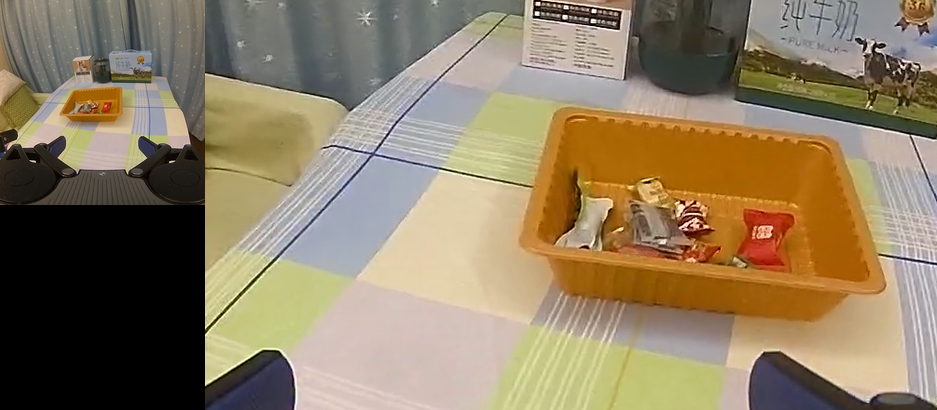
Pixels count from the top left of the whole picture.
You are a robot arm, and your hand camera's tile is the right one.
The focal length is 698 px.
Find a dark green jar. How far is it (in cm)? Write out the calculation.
Location: (691, 19)
Edges: (648, 15), (730, 27)
Apparent size = √((730 − 648)² + (27 − 15)²) = 83 px
Actual size ≈ 9.9 cm
Distance from the camera = focal length × actual size ÷ apparent size = 698 × 9.9 ÷ 83 = 83.3 cm
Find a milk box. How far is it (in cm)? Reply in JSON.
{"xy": [854, 33], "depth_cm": 73.6}
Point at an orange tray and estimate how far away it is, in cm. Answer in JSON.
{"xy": [850, 196], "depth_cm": 53.9}
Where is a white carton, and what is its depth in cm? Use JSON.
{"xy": [583, 10], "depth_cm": 82.3}
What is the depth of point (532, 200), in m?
0.527
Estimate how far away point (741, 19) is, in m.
0.796
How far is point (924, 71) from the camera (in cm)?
72.6
